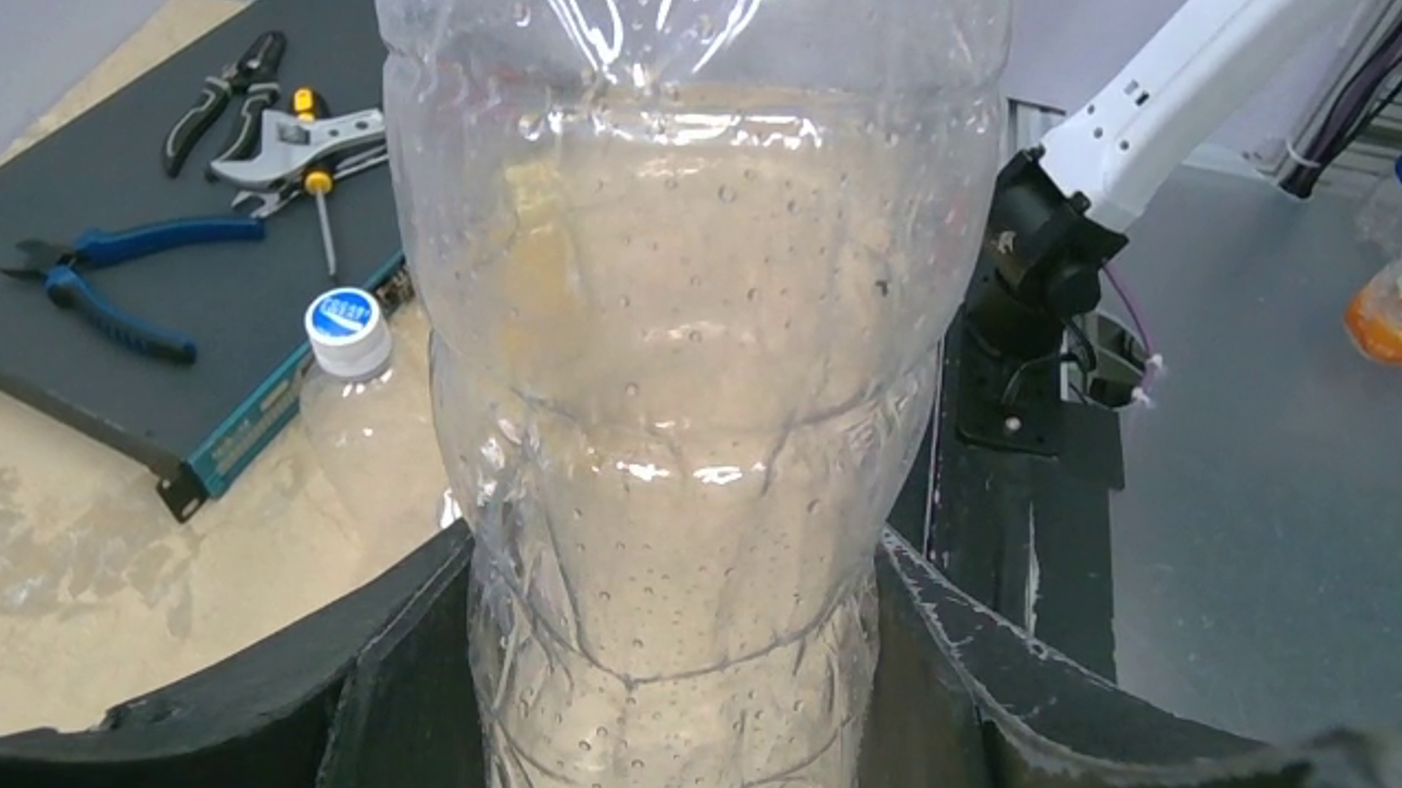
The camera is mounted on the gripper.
the white cap at (348, 335) width estimate ... 31 millimetres
the white cap at (348, 335) depth estimate ... 388 millimetres
